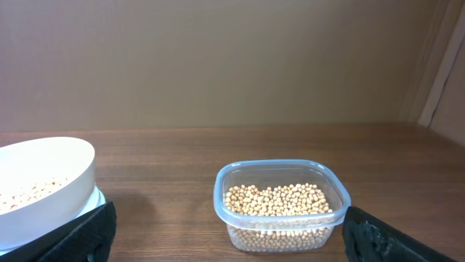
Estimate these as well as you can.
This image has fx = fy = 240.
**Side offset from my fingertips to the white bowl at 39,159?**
Something like 287 millimeters left.

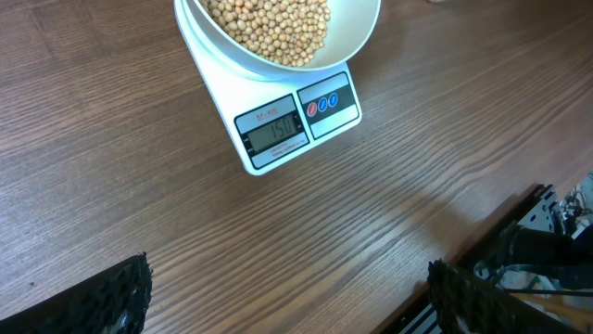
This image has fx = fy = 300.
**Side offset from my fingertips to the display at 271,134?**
Something like 26 millimeters left.

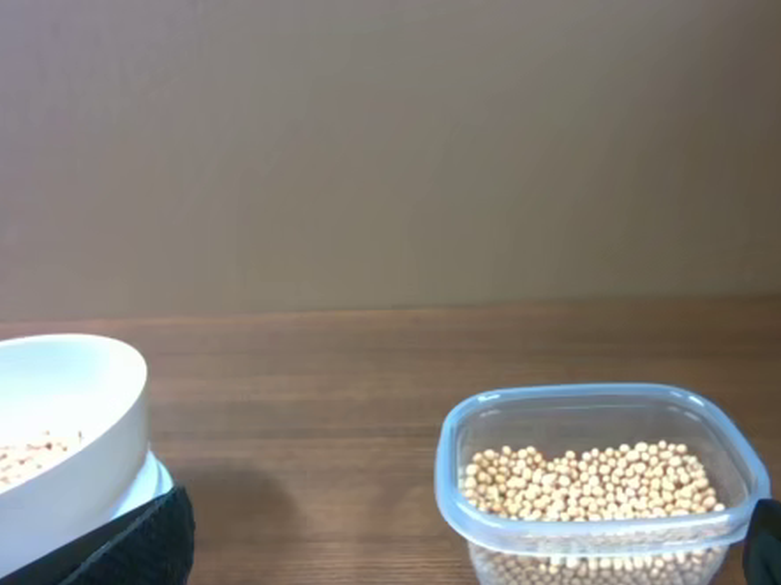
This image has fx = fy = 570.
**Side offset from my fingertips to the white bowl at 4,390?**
Something like 290 millimeters left.

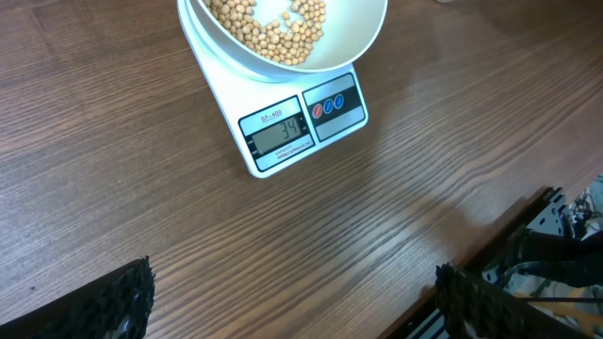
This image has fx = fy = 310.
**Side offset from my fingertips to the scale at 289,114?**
Something like 12 millimeters left.

